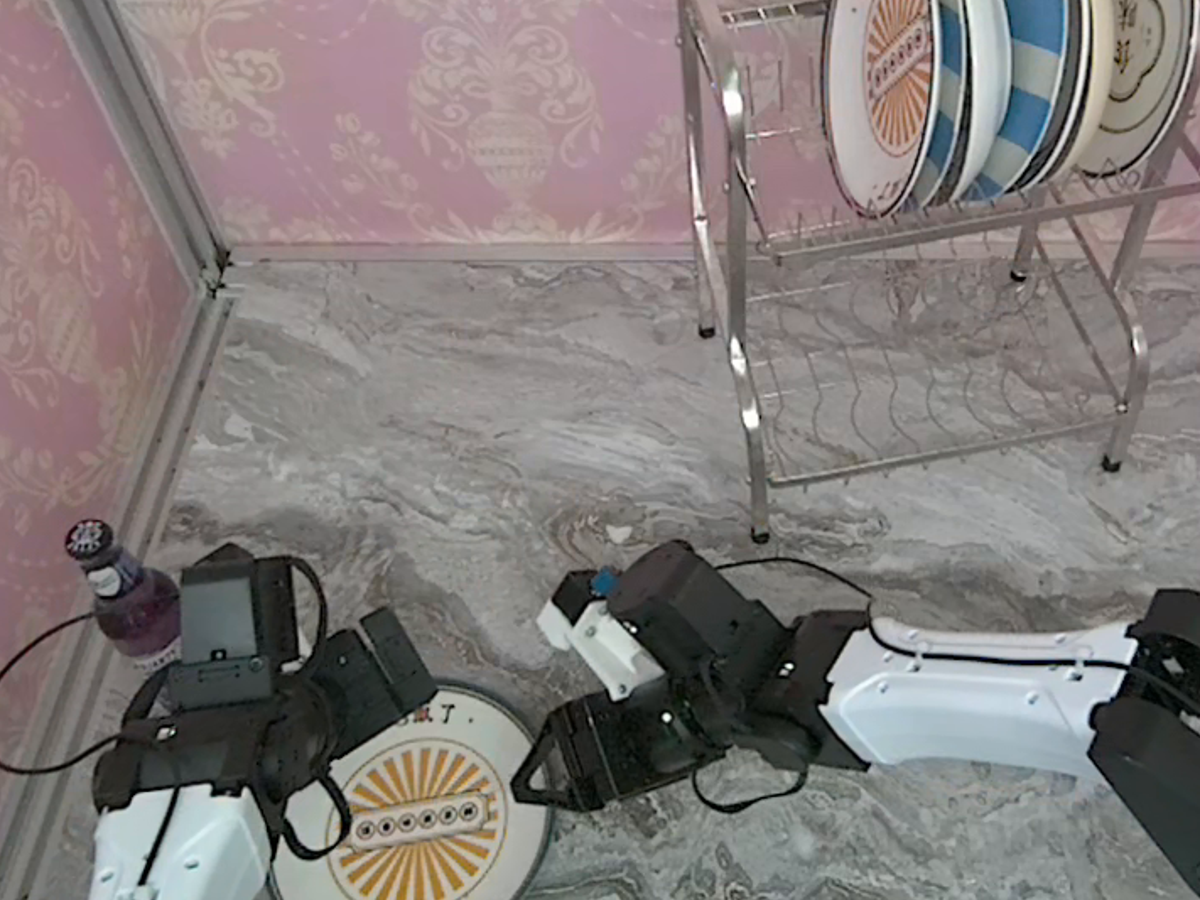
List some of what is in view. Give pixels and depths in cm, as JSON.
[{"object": "green red rimmed white plate", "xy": [1104, 34], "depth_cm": 77.3}]
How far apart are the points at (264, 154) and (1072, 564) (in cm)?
82.6
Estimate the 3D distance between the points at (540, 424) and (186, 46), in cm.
45.1
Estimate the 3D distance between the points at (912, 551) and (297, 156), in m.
0.683
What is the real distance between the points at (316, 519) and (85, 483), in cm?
20.8
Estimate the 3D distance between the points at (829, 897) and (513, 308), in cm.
61.1
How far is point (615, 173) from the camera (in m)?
1.201
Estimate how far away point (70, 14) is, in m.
1.022
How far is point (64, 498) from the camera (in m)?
1.031
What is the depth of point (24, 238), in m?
0.983
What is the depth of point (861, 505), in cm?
105.0
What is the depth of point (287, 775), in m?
0.610
